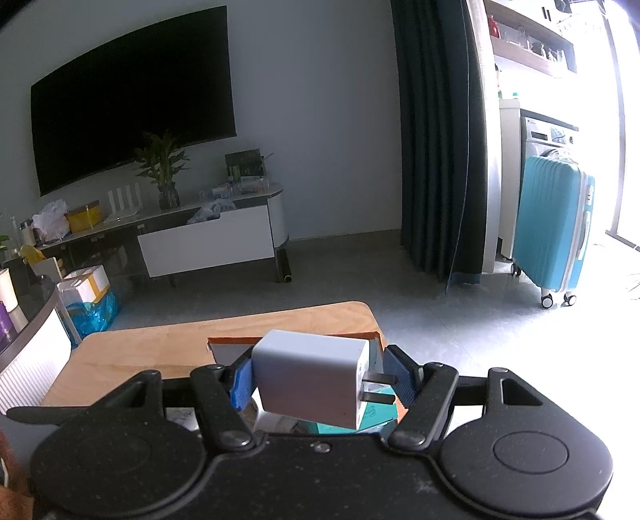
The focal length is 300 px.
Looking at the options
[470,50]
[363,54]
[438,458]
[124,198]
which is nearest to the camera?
[438,458]

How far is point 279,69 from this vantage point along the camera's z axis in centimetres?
120.6

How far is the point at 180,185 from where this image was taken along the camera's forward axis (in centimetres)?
139.6

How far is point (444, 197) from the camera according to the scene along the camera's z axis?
109.7 cm

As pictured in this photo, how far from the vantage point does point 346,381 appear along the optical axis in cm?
10.4

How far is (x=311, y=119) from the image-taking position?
1346mm

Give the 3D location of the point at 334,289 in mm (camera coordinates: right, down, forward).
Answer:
(53, 35, 1286)

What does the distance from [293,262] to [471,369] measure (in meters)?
1.033

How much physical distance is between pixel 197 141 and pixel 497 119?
1.390 meters

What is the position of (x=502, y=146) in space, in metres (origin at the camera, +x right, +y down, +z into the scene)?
(0.923, -0.693, 1.210)

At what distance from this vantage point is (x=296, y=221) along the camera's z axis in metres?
1.610

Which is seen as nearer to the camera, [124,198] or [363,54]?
[363,54]

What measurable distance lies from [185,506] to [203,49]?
166.6 cm

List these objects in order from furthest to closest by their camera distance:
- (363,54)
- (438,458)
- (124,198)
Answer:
(124,198)
(363,54)
(438,458)

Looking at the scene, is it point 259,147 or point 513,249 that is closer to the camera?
point 513,249

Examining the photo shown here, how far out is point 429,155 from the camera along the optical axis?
1.122 meters

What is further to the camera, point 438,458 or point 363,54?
point 363,54

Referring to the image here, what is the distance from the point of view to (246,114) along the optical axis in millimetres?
1294

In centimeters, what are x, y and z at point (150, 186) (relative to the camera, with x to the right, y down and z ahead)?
(-91.1, -50.6, 133.8)

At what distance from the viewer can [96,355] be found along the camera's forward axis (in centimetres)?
40.6

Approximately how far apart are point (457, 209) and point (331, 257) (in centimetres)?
71.8

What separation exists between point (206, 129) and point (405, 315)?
1256 mm

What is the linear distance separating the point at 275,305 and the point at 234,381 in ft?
3.699
